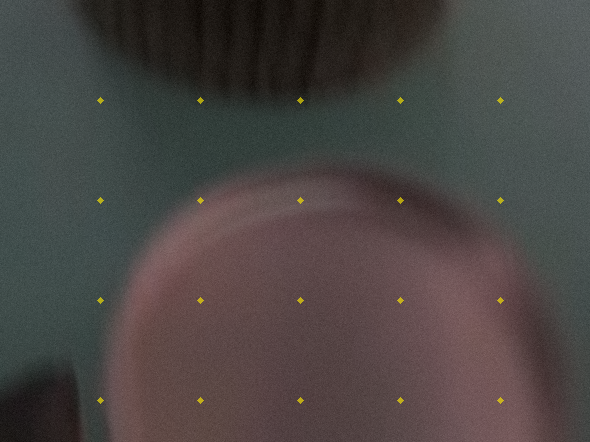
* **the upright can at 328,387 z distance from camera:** 13.4 centimetres
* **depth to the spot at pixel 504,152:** 26.6 centimetres
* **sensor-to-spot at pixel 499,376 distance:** 13.9 centimetres
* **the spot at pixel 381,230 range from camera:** 14.8 centimetres
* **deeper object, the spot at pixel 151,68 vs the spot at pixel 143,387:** The spot at pixel 151,68
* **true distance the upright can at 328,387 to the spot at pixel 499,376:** 2.7 centimetres
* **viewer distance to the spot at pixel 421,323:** 14.1 centimetres
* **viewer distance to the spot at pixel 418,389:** 13.6 centimetres
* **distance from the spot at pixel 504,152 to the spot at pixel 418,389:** 14.4 centimetres
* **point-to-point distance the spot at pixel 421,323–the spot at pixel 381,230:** 1.7 centimetres
